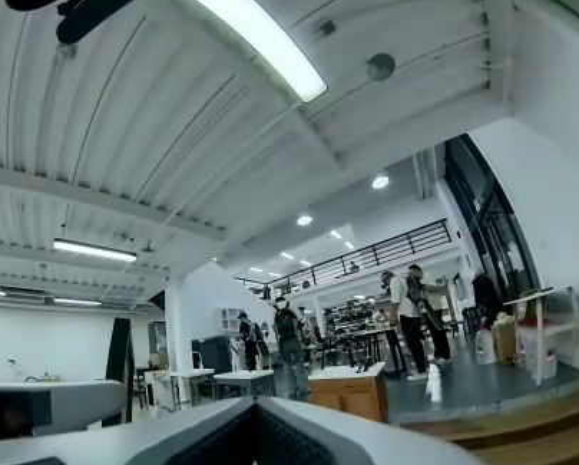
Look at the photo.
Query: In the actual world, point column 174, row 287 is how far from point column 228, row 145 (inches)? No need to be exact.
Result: ~117 inches.
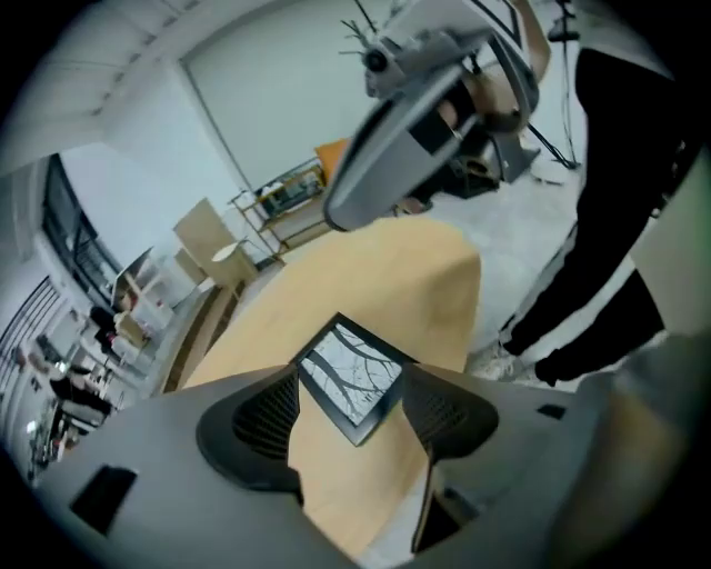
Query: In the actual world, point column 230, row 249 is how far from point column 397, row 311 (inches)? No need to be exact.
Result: ~62 inches.
